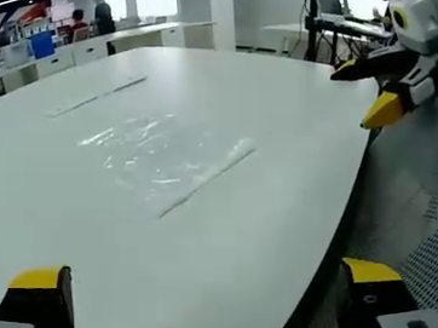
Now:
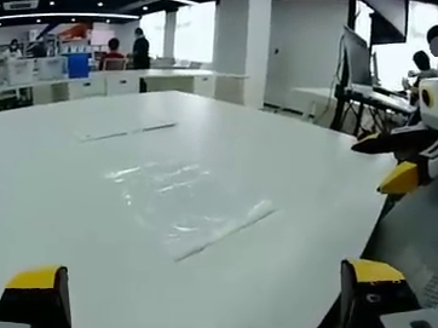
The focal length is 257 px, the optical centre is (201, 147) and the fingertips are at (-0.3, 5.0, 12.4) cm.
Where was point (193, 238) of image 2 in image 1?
[175, 189]
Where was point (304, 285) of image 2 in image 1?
[297, 223]
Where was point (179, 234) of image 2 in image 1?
[160, 187]
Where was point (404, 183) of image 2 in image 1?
[388, 114]
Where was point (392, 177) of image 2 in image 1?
[374, 111]
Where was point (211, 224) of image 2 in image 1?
[191, 172]
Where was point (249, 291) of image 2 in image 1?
[241, 236]
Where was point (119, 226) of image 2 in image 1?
[99, 193]
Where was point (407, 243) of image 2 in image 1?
[400, 169]
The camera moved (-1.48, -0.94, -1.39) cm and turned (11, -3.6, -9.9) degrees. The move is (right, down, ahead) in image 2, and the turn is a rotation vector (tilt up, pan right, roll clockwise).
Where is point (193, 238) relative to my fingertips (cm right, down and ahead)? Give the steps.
In image 1: (175, 189)
Lens distortion: small
Without the rotation = (175, 189) rotated by (-11, 3.6, 9.9) degrees = (179, 237)
Shift in x = 179 - 193 = -14 px
Pixels from centre = 179 - 201 = -22 px
Depth = (focal length * move right - pixels from centre * move ahead) / shift = (257 * (-1.48) - (-22) * (-1.39)) / (-14) = (-380.36 - 30.58) / (-14) = -410.94 / (-14) = 29.4 cm
Right of the camera ~ -1.0 cm
Down from the camera ~ 10.8 cm
Offset = (right, down, depth) - fingertips = (-1.0, 10.8, 29.4) - (-0.3, 5.0, 12.4) = (-0.7, 5.8, 17.0) cm
Between the fingers? no
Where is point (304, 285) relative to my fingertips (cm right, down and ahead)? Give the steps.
In image 1: (297, 223)
Lens distortion: too large to triangulate
Depth ~ 21.7 cm
Right of the camera ~ 10.3 cm
Down from the camera ~ 13.8 cm
Offset = (right, down, depth) - fingertips = (10.3, 13.8, 21.7) - (-0.3, 5.0, 12.4) = (10.6, 8.8, 9.3) cm
Between the fingers? no
